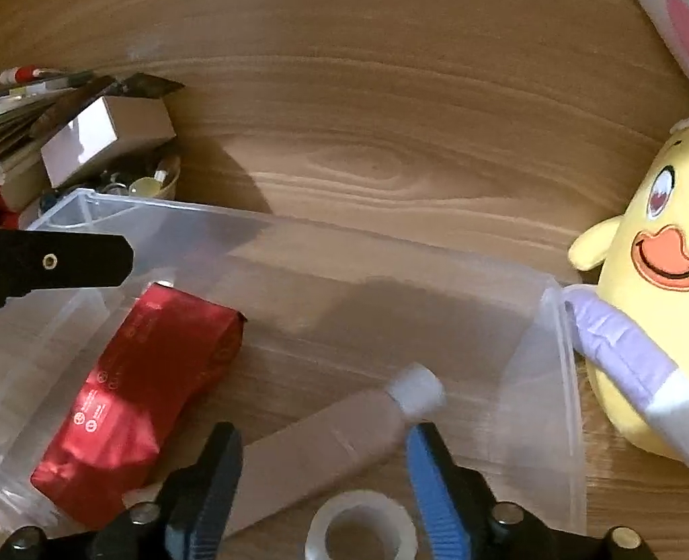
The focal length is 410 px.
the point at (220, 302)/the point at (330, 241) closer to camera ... the point at (330, 241)
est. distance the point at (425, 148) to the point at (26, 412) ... 29 cm
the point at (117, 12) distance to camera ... 23 cm
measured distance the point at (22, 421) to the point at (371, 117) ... 28 cm
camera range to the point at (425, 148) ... 26 cm
